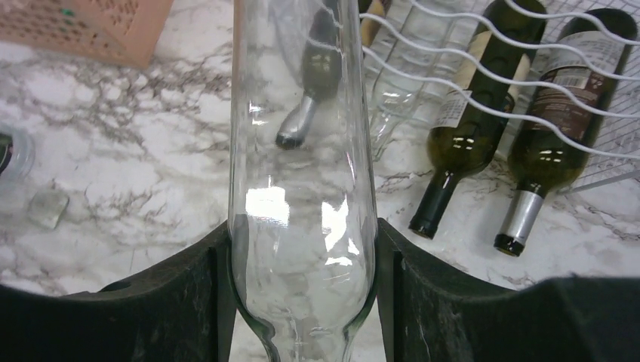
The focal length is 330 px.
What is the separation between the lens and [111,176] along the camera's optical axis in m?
0.443

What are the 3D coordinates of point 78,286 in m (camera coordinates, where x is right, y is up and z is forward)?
(-0.312, -0.133, 0.416)

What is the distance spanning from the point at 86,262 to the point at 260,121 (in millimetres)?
436

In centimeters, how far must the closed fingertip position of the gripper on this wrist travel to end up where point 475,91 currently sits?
28.5

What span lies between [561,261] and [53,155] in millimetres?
676

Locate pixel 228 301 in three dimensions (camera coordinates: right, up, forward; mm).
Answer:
(-32, -41, 113)

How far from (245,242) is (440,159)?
0.303 metres

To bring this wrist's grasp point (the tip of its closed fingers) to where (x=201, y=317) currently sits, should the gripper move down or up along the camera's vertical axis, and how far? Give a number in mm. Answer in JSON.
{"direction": "down", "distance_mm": 17}

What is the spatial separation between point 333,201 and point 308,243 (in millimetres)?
16

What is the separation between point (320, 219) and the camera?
10.5 cm

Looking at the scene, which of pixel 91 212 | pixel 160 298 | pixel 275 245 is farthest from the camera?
pixel 91 212

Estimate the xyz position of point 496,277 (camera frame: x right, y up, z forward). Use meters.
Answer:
(0.205, -0.112, 0.383)

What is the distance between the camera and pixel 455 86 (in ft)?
1.194

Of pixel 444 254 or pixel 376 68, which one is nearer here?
pixel 444 254

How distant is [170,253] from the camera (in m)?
0.416

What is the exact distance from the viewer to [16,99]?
0.477 m

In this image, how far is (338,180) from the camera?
0.357ft

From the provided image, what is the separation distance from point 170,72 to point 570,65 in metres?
0.500

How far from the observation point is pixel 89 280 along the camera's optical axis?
1.366ft

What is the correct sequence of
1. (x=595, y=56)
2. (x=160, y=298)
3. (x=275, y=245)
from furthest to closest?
(x=595, y=56), (x=275, y=245), (x=160, y=298)

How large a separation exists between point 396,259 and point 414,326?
0.89 inches

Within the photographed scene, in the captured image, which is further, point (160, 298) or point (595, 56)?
point (595, 56)

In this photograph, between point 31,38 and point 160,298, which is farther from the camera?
point 31,38

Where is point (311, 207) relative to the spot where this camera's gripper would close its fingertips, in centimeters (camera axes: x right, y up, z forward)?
(0.2, 1.1, -4.4)

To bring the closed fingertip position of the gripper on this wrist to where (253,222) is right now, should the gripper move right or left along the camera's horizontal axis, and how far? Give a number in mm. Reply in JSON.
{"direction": "left", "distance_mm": 17}

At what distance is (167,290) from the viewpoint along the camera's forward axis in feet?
0.231

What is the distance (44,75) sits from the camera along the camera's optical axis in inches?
18.98
